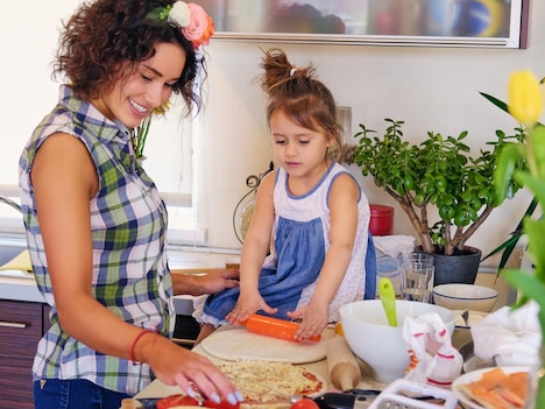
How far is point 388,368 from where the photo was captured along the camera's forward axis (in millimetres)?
1480

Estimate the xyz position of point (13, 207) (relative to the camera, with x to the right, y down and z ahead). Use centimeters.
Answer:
(-84, 1, 284)

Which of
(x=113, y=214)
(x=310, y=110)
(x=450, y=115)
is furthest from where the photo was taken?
(x=450, y=115)

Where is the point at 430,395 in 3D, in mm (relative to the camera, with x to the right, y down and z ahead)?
(217, 262, 1214)

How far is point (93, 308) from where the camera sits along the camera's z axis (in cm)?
133

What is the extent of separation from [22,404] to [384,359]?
1227 mm

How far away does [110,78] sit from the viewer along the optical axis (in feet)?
5.09

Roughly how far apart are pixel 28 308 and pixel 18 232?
67cm

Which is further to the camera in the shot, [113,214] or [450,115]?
[450,115]

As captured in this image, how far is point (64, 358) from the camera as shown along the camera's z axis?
5.02 feet

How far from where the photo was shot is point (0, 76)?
290 centimetres

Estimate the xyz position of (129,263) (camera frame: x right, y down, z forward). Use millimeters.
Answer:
(-260, 108, 1594)

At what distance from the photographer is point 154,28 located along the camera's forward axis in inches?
61.6

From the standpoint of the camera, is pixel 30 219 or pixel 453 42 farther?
pixel 453 42

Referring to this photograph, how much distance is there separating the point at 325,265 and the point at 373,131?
0.54 meters

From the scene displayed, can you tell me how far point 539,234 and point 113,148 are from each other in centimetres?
91

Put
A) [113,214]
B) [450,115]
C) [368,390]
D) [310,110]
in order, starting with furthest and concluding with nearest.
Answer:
[450,115] > [310,110] > [113,214] > [368,390]

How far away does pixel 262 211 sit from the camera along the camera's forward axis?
217 cm

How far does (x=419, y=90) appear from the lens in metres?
2.55

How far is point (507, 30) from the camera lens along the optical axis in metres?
2.27

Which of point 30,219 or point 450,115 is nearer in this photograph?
point 30,219

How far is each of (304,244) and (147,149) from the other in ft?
2.99

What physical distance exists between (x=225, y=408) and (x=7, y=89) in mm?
1995
